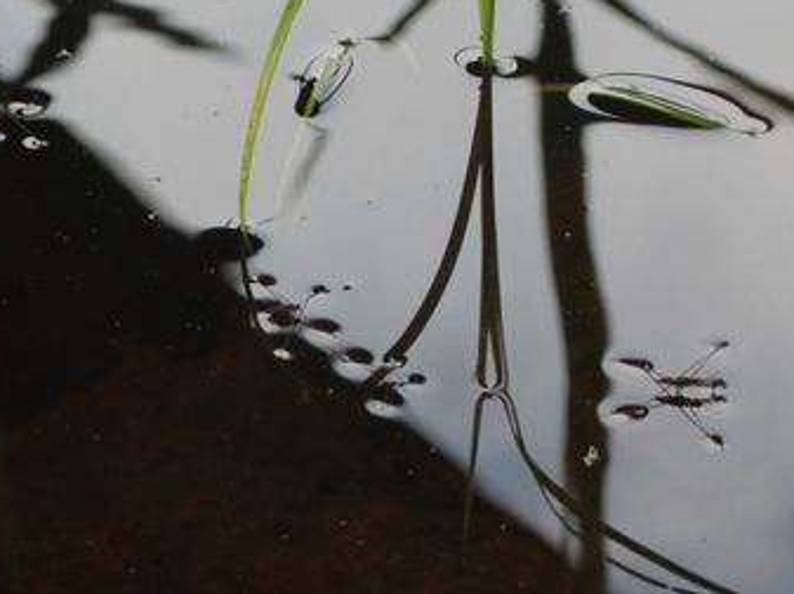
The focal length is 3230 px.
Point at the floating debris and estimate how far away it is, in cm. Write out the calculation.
Location: (663, 104)
Edge pixels: (571, 88), (771, 126)
Apparent span = √((771 − 571)² + (126 − 88)²) = 204 px
True span ≈ 3.6 cm
Depth = focal length × true span / apparent span = 3230 × 3.6 / 204 = 57.0 cm
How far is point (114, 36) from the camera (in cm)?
59.4
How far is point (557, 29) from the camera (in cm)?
59.2
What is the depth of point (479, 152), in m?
0.570
